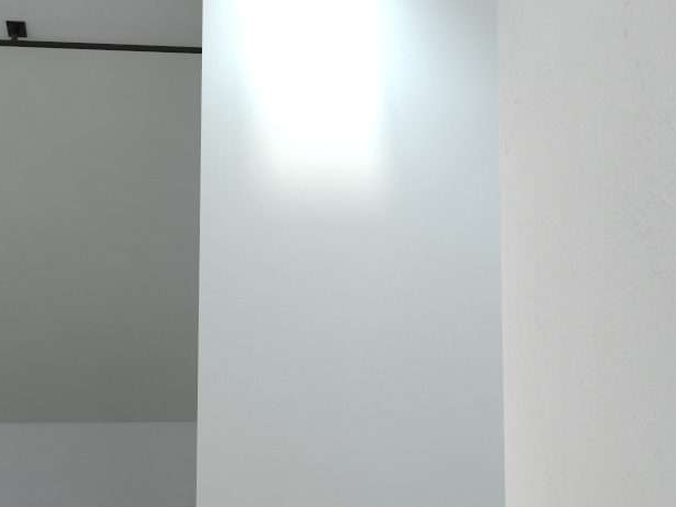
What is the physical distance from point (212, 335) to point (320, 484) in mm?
901

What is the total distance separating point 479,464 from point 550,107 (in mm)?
3363

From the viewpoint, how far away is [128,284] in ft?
26.5

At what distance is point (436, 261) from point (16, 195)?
12.3 ft

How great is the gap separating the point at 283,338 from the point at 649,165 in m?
3.52

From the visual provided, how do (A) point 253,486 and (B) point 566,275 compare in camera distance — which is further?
(A) point 253,486

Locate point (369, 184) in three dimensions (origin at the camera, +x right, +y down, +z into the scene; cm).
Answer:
(16, -35, 493)

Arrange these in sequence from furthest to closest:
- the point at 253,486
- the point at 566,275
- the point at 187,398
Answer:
1. the point at 187,398
2. the point at 253,486
3. the point at 566,275

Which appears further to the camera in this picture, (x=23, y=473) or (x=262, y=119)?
(x=23, y=473)

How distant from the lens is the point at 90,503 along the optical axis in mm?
9442

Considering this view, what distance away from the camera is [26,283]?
7958 millimetres

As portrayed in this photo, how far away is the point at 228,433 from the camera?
470 cm

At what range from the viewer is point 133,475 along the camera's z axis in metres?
9.53

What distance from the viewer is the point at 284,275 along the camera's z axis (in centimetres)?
482

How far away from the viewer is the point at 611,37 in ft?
4.98

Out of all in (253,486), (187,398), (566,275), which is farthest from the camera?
(187,398)

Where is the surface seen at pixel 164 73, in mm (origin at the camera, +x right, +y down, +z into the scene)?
(-1172, -1211, 6532)

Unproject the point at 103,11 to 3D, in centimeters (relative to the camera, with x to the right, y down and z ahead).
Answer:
(-149, -153, 614)

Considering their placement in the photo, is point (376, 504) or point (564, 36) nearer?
point (564, 36)

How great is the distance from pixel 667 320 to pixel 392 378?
11.7 feet

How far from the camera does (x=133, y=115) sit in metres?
6.77

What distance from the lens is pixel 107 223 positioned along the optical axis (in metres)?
7.53

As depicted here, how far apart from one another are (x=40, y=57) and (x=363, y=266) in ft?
9.47
